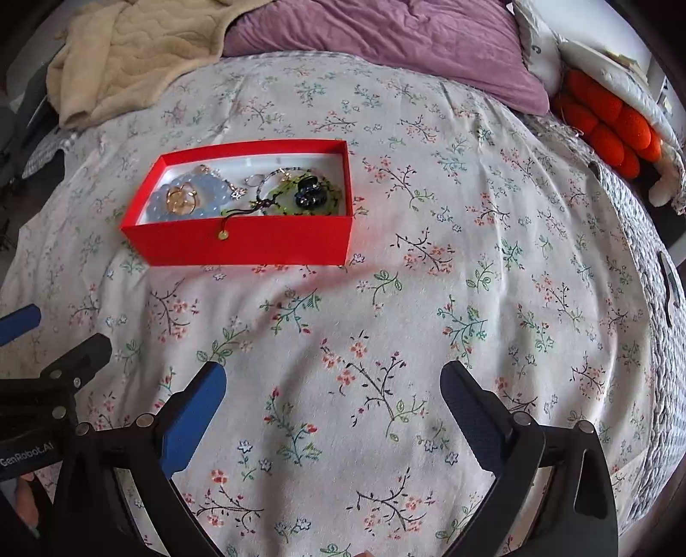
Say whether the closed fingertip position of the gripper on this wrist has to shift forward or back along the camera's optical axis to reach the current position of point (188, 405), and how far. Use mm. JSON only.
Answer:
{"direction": "back", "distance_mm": 57}

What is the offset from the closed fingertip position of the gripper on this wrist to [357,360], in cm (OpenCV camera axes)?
(1.3, 1.0, 4.1)

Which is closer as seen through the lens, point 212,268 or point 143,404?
point 143,404

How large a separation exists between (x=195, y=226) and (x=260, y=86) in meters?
0.295

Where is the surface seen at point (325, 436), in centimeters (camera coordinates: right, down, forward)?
(-0.6, 9.2, 14.7)

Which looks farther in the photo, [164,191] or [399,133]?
[399,133]

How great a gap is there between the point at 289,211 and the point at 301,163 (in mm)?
56

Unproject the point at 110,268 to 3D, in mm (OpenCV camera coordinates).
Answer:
(-214, -20, 183)

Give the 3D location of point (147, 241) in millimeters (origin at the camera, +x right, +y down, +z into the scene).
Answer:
(-150, -38, 168)

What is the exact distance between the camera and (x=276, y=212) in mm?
184

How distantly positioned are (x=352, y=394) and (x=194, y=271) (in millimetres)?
155

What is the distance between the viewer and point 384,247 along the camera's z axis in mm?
216

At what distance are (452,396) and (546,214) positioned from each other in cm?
29.7

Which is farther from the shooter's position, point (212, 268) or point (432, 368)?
point (212, 268)

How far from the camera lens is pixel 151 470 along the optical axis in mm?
42

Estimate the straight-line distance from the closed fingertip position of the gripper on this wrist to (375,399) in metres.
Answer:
0.052

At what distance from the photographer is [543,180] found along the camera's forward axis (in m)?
0.260

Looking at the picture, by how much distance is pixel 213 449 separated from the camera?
0.458 ft

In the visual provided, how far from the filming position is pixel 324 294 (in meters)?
0.191

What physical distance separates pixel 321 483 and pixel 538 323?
0.709 ft

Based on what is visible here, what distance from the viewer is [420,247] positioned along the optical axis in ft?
0.715

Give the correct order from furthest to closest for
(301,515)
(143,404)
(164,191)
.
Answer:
(164,191) → (143,404) → (301,515)

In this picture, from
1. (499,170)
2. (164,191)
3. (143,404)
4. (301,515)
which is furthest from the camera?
(499,170)

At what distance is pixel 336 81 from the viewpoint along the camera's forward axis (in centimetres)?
30.2

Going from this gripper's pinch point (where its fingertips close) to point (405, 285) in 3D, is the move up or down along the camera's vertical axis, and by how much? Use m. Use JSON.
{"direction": "up", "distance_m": 0.040}

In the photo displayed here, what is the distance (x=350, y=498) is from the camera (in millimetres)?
126

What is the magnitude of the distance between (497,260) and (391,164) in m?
0.149
